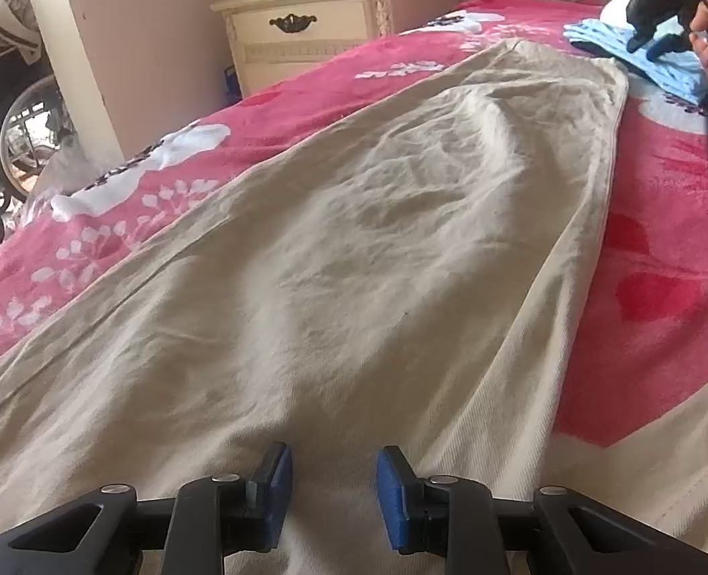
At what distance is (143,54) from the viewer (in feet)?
4.081

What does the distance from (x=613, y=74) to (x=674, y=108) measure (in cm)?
8.7

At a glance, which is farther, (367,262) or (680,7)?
(680,7)

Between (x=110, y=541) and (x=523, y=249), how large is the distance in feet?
0.721

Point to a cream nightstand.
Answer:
(306, 33)

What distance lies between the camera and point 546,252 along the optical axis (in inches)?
9.32

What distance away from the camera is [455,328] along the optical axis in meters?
0.201

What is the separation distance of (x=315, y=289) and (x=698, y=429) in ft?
0.573

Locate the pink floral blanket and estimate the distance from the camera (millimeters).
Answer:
(702,221), 255 millimeters

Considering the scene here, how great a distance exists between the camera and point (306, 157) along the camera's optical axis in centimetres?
33.6

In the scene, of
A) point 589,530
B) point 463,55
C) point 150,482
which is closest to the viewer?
point 589,530

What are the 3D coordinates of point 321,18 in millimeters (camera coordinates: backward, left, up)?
(-1075, 71, 645)

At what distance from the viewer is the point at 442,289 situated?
0.219m

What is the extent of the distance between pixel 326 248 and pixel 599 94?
342 mm

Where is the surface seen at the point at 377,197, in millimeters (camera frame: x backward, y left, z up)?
(-297, -14, 54)

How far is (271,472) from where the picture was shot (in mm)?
116

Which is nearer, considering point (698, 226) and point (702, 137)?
point (698, 226)

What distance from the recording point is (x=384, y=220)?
0.903 feet

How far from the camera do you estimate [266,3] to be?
3.699ft
